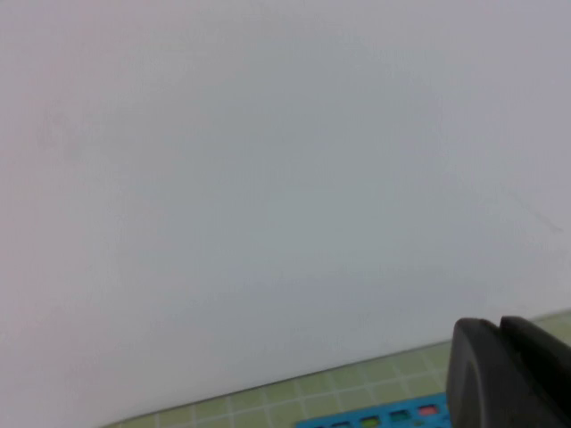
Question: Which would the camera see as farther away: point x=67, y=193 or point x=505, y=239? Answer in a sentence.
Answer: Ranking point x=67, y=193 and point x=505, y=239 by depth, the farther comes out as point x=505, y=239.

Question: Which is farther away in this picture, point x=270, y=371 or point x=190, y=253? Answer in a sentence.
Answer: For point x=270, y=371 versus point x=190, y=253, the deeper object is point x=270, y=371.

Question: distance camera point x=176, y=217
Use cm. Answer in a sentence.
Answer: From where the picture was taken, point x=176, y=217 is about 58.0 centimeters away.

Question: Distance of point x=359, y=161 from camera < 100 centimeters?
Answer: Yes.

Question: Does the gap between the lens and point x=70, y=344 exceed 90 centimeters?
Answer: No.

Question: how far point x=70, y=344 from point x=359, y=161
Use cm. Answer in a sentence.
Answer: A string stretched from point x=70, y=344 to point x=359, y=161 would measure 39.2 centimeters.

